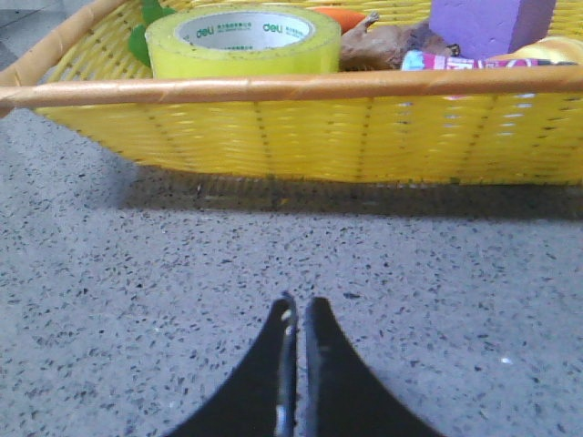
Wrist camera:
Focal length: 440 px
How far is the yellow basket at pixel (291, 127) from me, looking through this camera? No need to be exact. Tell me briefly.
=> Estimated at 0.19 m.
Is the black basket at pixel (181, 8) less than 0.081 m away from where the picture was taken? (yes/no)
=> I can't find the black basket in this picture.
